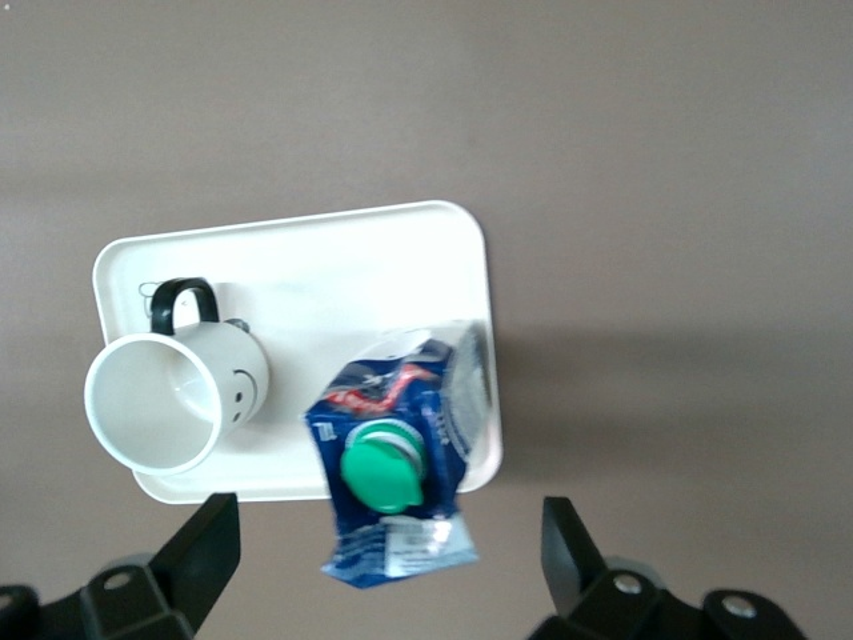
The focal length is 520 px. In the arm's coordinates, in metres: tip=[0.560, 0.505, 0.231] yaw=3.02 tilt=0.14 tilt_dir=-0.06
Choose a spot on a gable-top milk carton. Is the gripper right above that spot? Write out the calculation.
Gable-top milk carton: at (393, 454)
Spot straight below the gripper: (410, 472)
Offset right in the picture ~ -0.007 m
Offset up in the picture ~ 0.007 m
Picture right, in the arm's axes = (cos(yaw), sin(yaw)) = (cos(3.02), sin(3.02)) = (-0.993, 0.121)
Picture up, in the arm's axes = (-sin(yaw), cos(yaw)) = (-0.121, -0.993)
Move = offset right * picture right + offset up * picture up = -0.007 * (-0.993, 0.121) + 0.007 * (-0.121, -0.993) = (0.006, -0.008) m
New position = tip + move = (0.560, 0.505) + (0.006, -0.008) = (0.566, 0.497) m
Length of the move = sqrt(0.006**2 + (-0.008)**2) = 0.010 m
Lined up (within 0.02 m)? 0.010 < 0.02, so yes
